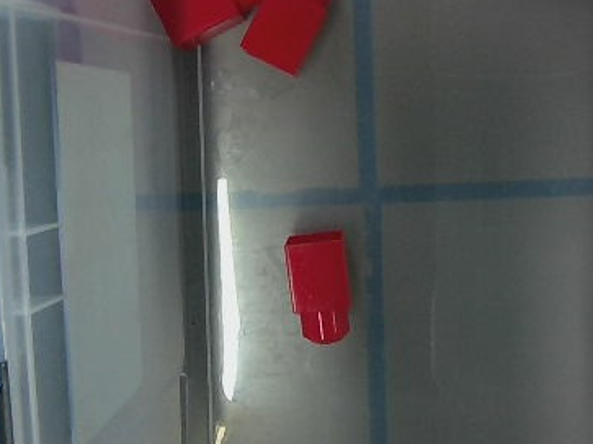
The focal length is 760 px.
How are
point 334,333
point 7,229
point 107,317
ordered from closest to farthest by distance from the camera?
point 7,229 < point 107,317 < point 334,333

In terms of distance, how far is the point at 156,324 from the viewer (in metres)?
0.393

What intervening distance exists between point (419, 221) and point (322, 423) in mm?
131

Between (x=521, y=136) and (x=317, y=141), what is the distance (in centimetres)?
11.2

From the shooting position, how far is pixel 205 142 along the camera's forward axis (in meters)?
0.423

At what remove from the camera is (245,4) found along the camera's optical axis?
38.7 cm

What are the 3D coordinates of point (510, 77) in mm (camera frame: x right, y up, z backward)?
(116, 79, -410)

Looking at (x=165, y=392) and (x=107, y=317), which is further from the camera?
(x=165, y=392)

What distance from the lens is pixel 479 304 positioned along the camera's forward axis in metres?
0.429

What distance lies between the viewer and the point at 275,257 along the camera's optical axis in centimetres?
42.9

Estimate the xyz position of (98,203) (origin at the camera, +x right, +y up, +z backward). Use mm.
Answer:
(-83, 8, -318)

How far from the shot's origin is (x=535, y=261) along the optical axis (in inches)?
16.72

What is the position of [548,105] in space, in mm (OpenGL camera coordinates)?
(137, 64, -412)

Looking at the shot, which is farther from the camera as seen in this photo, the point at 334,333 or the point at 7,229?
the point at 334,333

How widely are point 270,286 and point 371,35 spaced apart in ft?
0.494

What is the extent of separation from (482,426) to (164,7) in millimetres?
292

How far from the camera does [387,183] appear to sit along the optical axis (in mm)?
422

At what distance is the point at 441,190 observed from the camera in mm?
421

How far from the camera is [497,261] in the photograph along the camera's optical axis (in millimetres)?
425

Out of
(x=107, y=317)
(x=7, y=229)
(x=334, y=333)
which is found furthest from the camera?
(x=334, y=333)

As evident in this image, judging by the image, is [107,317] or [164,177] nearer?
[107,317]

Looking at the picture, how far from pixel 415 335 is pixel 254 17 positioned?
19.7 centimetres

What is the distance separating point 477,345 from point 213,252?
160 mm
